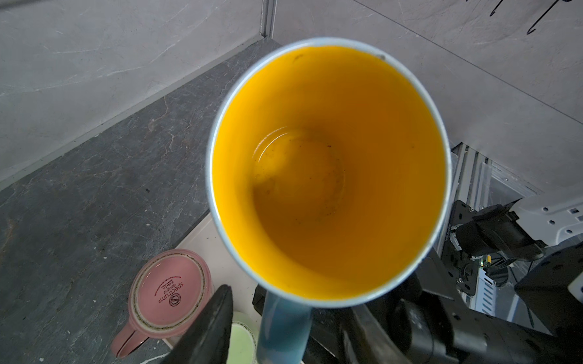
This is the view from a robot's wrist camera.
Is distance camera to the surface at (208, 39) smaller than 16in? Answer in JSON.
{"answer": false}
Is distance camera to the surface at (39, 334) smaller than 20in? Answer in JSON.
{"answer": true}
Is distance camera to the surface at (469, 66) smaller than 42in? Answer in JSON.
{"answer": true}
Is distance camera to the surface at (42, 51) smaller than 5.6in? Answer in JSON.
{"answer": false}
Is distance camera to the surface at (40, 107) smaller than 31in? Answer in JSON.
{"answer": true}
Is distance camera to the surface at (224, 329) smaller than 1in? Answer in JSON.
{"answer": false}
